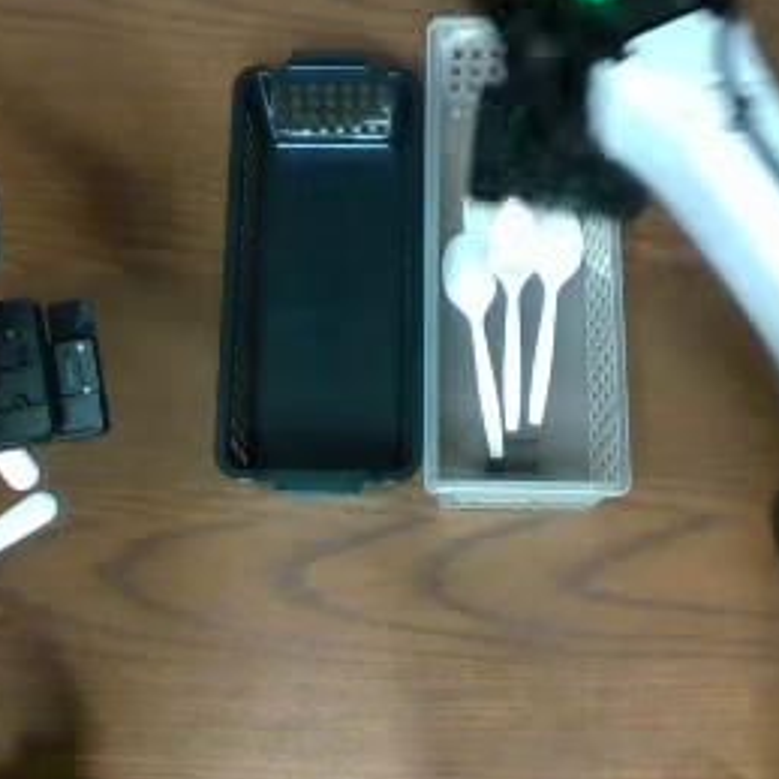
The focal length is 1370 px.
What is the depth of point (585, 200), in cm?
76.1
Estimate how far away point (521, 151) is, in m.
0.758
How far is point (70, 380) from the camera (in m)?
0.638
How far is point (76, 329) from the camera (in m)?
0.647
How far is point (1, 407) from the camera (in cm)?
61.8
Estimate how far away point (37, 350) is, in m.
0.620
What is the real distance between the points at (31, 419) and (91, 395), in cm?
3.2
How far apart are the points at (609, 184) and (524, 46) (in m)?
0.172
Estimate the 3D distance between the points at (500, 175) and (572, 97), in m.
0.128
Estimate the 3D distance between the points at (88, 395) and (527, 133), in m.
0.269
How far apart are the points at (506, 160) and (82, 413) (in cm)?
28.0
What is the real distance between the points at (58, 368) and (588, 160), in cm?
28.9
